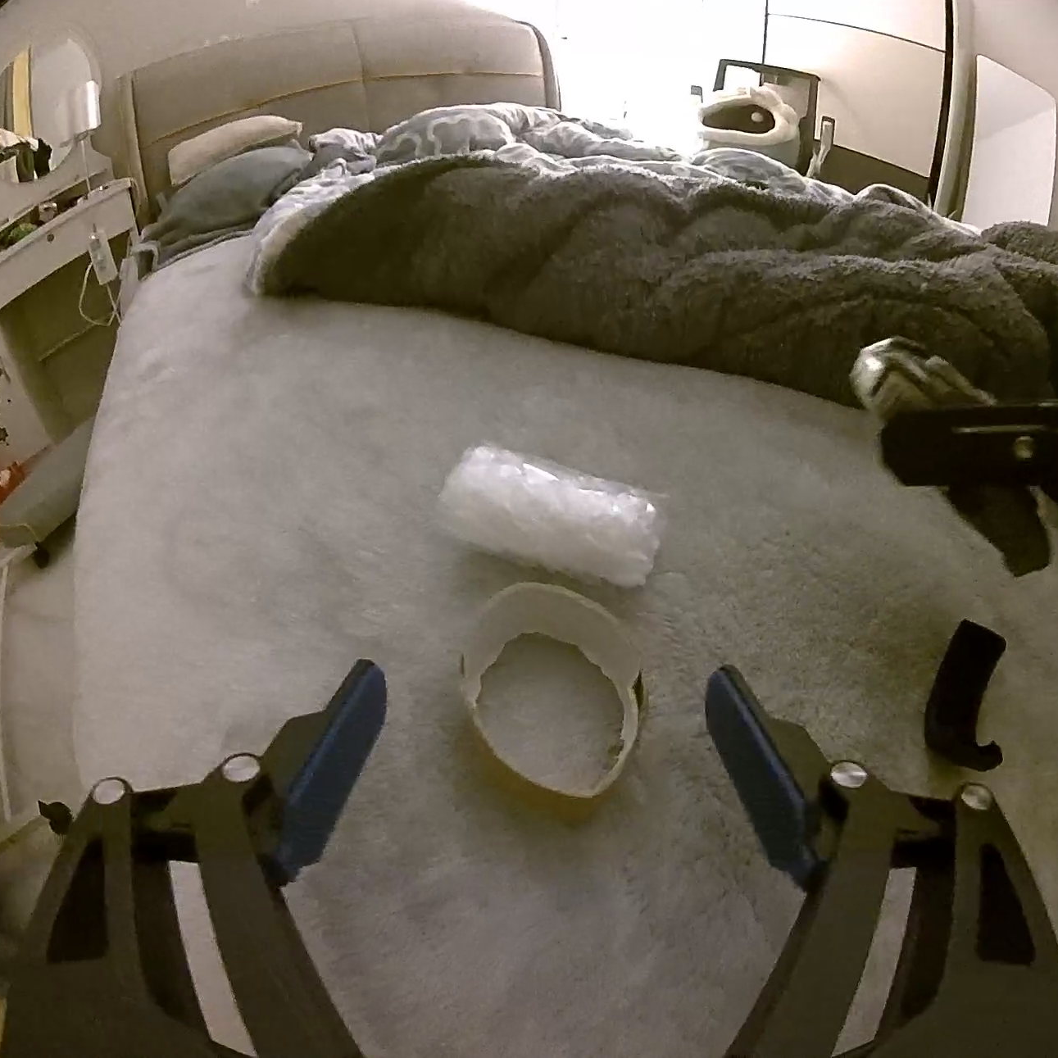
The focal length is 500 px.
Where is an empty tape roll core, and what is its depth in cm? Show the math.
Position in the image: (554, 688)
Opposite edges: (462, 654), (637, 734)
Apparent size = √((637 - 462)² + (734 - 654)²) = 192 px
Actual size ≈ 5.1 cm
Distance from the camera = focal length · actual size / apparent size = 500 · 5.1 / 192 = 13.3 cm
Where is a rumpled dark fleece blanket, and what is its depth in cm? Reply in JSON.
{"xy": [710, 263], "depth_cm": 22.6}
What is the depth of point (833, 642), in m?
0.14
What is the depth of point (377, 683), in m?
0.10
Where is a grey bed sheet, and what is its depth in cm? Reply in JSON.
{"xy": [301, 483], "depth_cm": 19.2}
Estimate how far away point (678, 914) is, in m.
0.09
